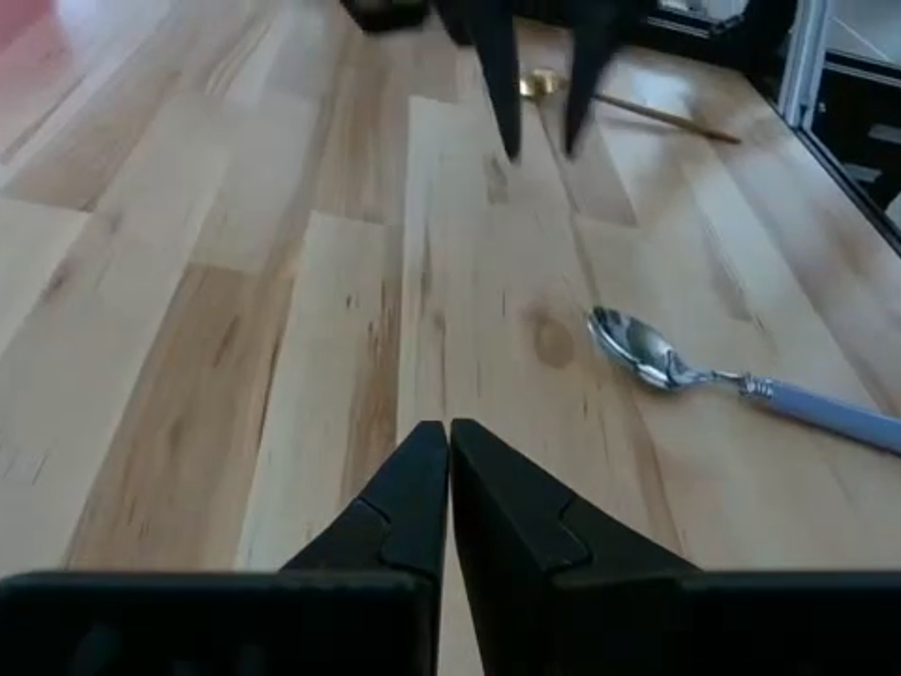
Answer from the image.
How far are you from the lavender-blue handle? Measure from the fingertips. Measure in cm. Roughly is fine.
24
